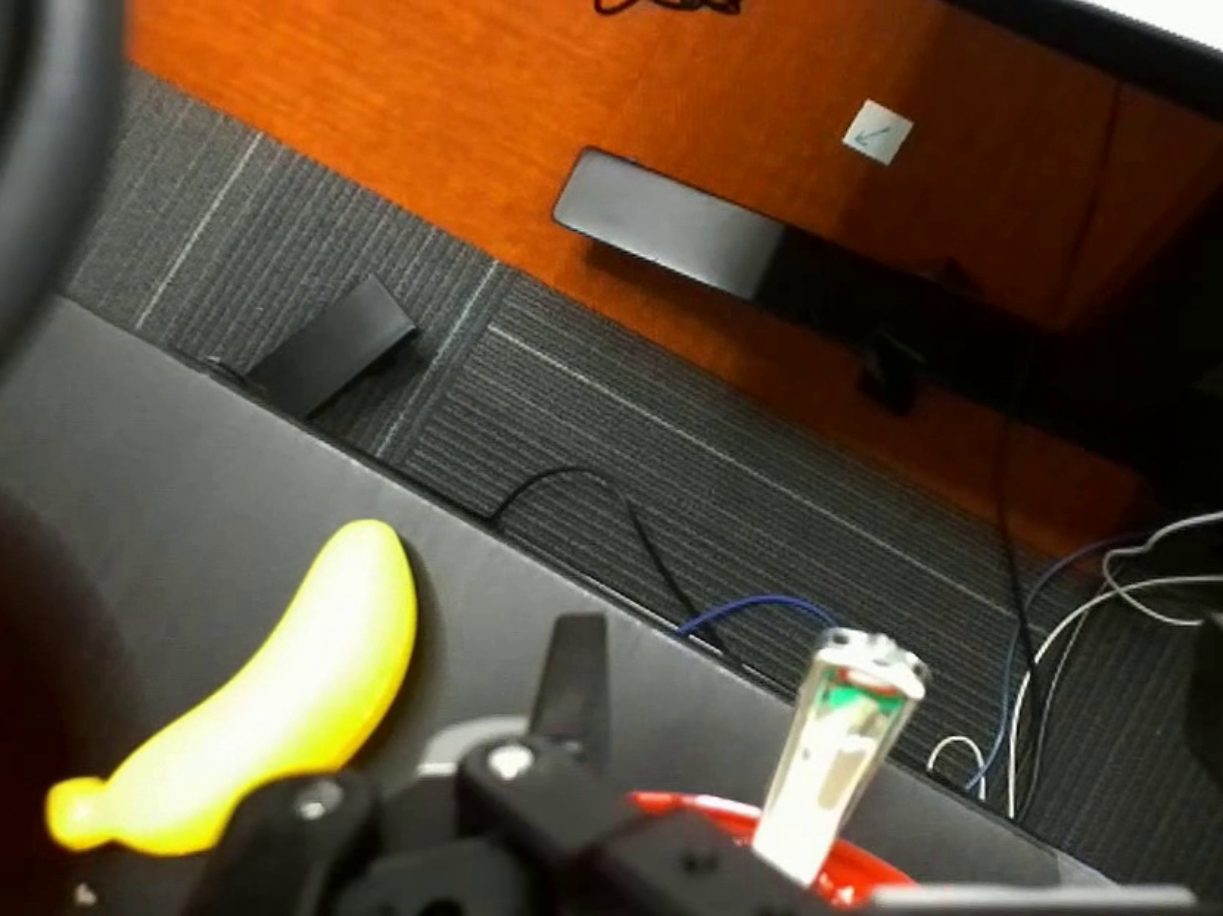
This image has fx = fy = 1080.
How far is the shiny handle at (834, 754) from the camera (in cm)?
15.8
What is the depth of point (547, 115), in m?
1.130
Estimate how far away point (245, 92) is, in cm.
114.7
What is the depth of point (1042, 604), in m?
1.007
